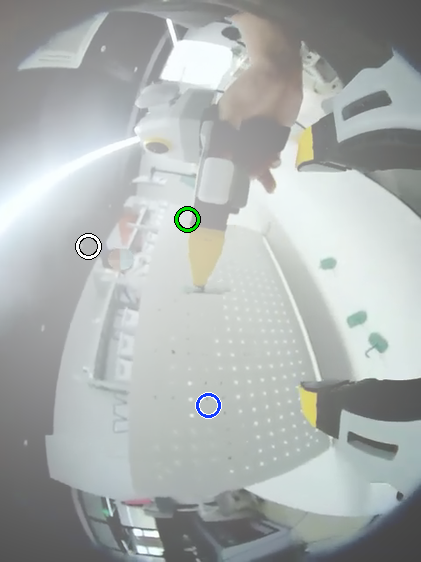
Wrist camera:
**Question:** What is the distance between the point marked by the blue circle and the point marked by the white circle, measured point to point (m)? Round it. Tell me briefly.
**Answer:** Roughly 3.74 m in a straight line.

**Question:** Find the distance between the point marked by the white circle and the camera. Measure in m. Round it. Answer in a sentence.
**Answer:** Its depth is about 2.96 m.

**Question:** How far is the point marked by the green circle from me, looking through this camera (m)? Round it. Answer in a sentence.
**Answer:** Its depth is about 0.58 m.

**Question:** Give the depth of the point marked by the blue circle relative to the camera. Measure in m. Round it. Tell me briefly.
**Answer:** 0.23 m, roughly.

